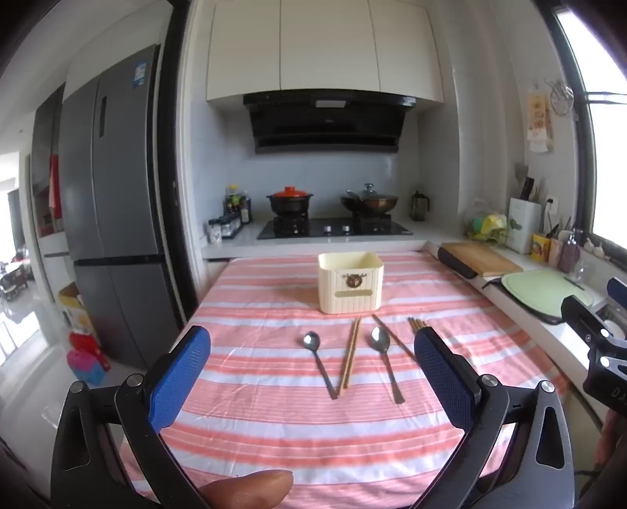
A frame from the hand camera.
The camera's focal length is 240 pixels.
The red-lidded pot width?
7.8 inches.
How far back from the lens is the striped cloth?
13.3 inches.
Compute the depth of the red-lidded pot in camera coordinates.
46.9 inches.
What's the z-distance of the fridge from the camera?
34.7 inches.
